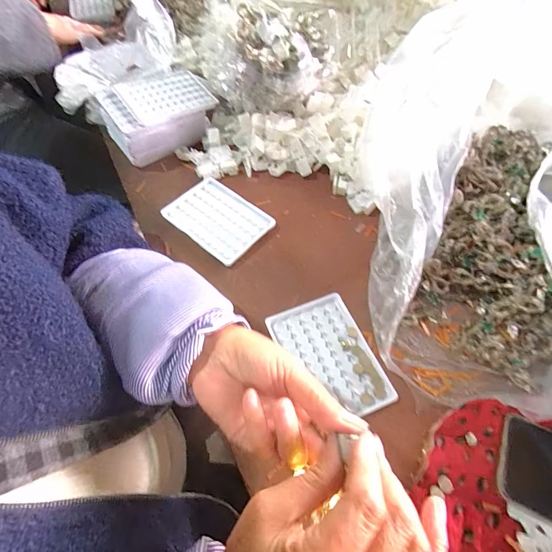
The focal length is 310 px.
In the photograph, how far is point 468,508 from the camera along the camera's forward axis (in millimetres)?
271

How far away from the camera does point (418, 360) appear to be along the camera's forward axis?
34.4cm

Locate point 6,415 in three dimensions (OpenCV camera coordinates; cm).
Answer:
(-15.5, 8.0, 18.0)

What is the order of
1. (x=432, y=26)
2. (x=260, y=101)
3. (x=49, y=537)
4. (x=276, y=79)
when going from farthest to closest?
1. (x=260, y=101)
2. (x=276, y=79)
3. (x=432, y=26)
4. (x=49, y=537)

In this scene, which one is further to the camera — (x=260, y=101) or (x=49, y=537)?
(x=260, y=101)

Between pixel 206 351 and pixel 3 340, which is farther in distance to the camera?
pixel 206 351

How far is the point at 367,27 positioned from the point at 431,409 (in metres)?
0.594

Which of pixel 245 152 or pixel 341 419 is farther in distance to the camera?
pixel 245 152

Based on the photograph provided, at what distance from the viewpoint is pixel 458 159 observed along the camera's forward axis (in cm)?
35.7

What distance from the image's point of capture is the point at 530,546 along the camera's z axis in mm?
257

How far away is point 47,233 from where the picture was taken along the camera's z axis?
268 mm

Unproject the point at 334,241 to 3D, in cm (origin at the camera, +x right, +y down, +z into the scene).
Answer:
(8.1, -4.7, 43.5)

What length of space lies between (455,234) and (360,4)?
1.508ft

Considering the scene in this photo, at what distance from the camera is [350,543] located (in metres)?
0.147

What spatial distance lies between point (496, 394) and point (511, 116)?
1.581ft

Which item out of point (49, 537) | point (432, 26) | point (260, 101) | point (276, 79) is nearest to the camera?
point (49, 537)

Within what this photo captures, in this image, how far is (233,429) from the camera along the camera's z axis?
9.49 inches

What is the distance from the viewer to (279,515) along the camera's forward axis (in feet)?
0.584

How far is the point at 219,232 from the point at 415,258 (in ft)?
0.800

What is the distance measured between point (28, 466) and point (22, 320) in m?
0.089

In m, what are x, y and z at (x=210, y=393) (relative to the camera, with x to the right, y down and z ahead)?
(-0.050, 0.089, 0.237)

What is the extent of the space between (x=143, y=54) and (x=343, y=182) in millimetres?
425

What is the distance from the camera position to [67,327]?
21.3cm
